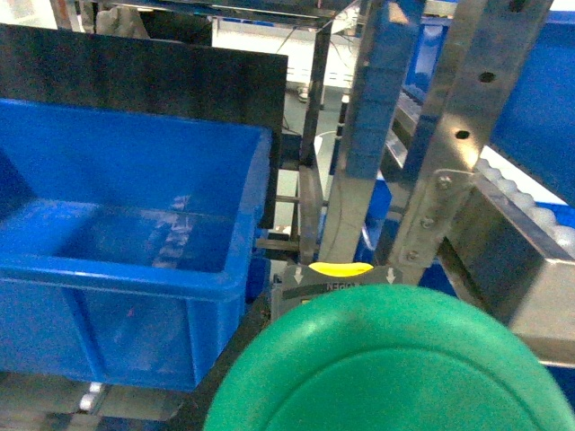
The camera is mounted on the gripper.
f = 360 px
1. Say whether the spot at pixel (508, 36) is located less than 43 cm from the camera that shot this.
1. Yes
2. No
1
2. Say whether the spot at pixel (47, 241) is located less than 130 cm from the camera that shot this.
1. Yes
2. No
1
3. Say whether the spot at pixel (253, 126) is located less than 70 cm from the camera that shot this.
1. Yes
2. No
1
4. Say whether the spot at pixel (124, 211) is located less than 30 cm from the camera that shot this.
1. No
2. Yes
1
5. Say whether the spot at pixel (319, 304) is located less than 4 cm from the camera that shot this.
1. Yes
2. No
2
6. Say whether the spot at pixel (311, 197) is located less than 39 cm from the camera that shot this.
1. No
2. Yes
1
